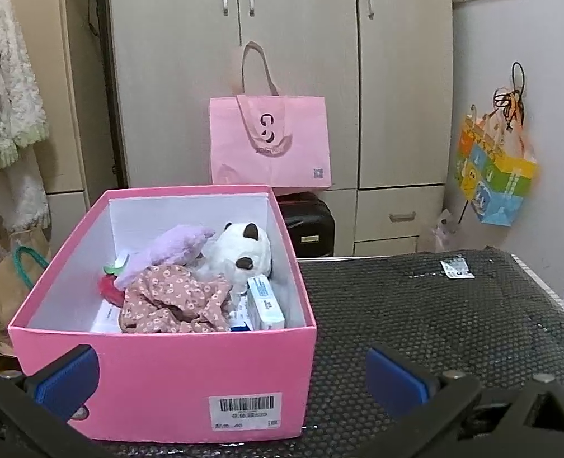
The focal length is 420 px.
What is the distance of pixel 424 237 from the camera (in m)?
1.435

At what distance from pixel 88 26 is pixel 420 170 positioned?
1.222 metres

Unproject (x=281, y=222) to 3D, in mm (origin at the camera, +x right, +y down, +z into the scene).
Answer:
(0, -6, 407)

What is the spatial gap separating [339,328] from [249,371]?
193 millimetres

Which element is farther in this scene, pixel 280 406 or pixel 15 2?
pixel 15 2

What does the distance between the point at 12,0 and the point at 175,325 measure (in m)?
1.234

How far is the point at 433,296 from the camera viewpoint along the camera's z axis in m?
0.482

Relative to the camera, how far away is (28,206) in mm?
1132

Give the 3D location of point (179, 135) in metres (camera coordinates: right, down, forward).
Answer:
(-0.286, -0.269, 1.142)

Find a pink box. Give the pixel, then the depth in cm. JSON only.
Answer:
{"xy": [166, 382], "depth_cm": 25.2}

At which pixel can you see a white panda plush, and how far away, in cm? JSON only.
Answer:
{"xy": [241, 253], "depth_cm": 45.4}

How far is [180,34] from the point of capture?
3.406ft

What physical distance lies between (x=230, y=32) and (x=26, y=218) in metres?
0.835

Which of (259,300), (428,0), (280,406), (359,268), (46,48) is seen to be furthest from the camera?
(428,0)

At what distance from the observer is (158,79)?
1071mm

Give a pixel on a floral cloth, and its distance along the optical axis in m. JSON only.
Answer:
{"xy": [172, 301], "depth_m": 0.349}

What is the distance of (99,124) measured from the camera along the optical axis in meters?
1.301

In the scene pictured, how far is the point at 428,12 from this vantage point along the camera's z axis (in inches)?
45.43

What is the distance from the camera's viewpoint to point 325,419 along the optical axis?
314 mm

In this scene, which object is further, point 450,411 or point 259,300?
point 259,300

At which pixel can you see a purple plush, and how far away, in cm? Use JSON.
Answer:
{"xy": [174, 248], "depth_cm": 38.9}
